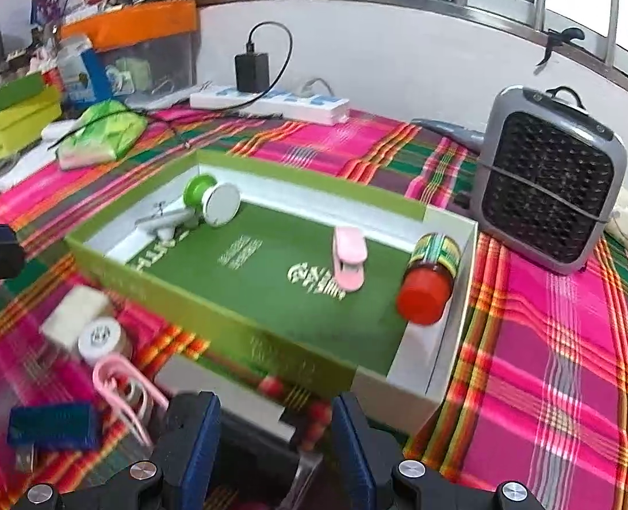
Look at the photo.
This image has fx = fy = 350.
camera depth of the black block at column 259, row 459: 108 mm
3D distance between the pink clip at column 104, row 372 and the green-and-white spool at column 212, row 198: 142 mm
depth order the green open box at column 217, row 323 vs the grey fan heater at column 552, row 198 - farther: the grey fan heater
